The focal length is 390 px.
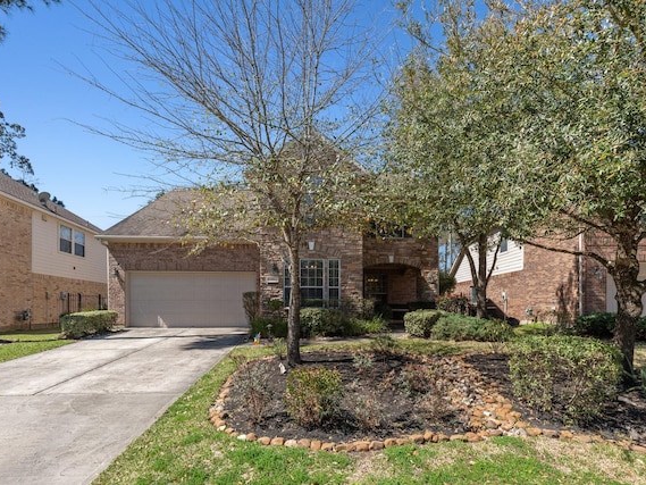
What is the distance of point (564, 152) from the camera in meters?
4.42

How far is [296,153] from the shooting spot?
7105 mm

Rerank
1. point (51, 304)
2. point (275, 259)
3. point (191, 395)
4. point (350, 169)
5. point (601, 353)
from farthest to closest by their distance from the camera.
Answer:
point (51, 304), point (275, 259), point (350, 169), point (191, 395), point (601, 353)

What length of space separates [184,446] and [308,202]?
4558mm

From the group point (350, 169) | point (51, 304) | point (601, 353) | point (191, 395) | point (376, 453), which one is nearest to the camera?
point (376, 453)

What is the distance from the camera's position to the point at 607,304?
533 inches

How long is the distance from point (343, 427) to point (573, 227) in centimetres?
553

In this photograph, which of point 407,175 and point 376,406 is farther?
point 407,175

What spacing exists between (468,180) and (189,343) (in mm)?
8983

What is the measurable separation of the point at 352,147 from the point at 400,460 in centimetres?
497

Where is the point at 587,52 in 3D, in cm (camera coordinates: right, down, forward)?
(323, -232, 486)

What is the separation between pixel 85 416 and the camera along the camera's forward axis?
211 inches

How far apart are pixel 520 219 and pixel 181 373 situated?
21.7 feet

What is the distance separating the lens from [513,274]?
17.3 meters

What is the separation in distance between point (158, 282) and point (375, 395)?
40.1 feet

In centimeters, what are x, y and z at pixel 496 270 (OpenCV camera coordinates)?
(838, 137, 1913)

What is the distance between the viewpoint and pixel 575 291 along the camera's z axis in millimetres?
13605

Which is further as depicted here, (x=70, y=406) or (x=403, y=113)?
(x=403, y=113)

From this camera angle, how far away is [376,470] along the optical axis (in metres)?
3.79

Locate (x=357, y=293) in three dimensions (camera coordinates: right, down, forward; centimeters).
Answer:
(116, 174, 1347)

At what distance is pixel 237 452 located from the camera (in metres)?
4.09

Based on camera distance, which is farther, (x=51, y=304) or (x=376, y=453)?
(x=51, y=304)

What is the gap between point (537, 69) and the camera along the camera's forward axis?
206 inches
